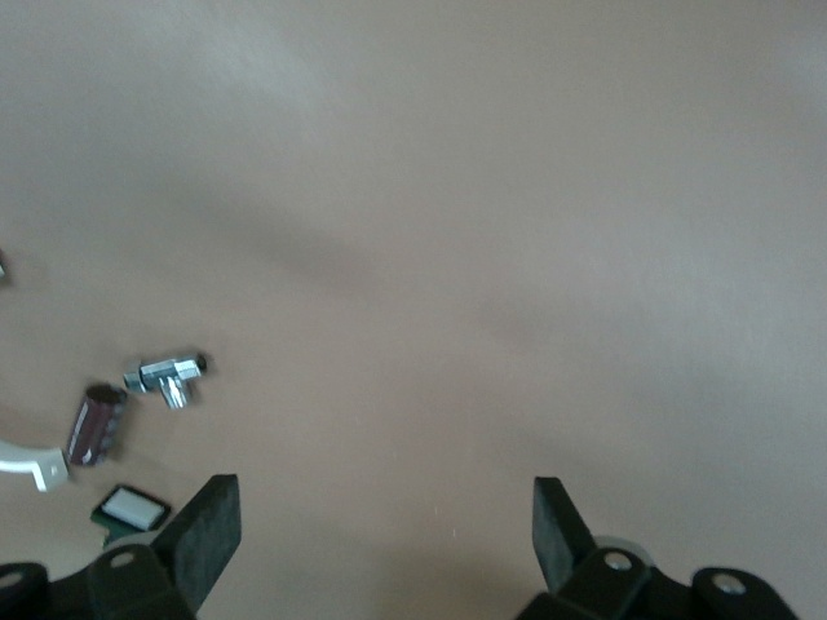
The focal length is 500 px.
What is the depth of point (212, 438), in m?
0.407
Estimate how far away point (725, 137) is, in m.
0.335
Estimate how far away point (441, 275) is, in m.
0.366
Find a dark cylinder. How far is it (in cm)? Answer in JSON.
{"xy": [101, 407], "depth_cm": 38.0}
